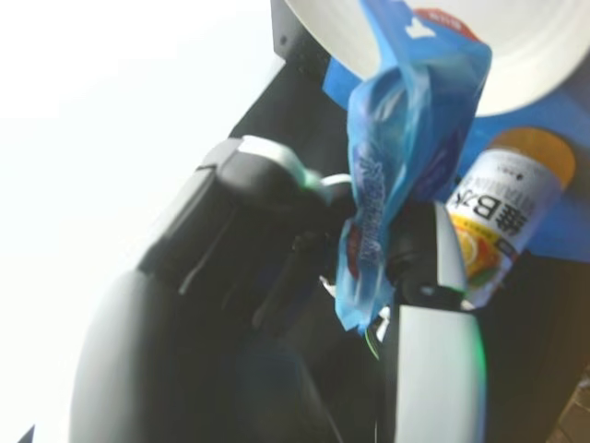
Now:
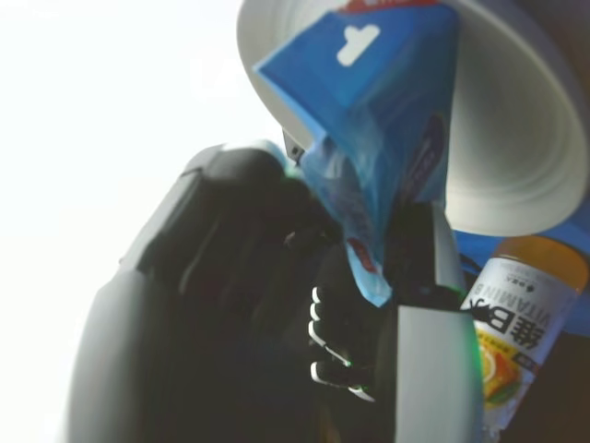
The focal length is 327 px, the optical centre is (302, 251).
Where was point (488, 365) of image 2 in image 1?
[470, 250]
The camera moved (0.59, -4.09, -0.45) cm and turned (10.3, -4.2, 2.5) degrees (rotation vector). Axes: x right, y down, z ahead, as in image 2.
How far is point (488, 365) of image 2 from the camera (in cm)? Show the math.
Match in image 1: (470, 250)
Lens distortion: too large to triangulate
Depth by eye ~ 19.1 cm
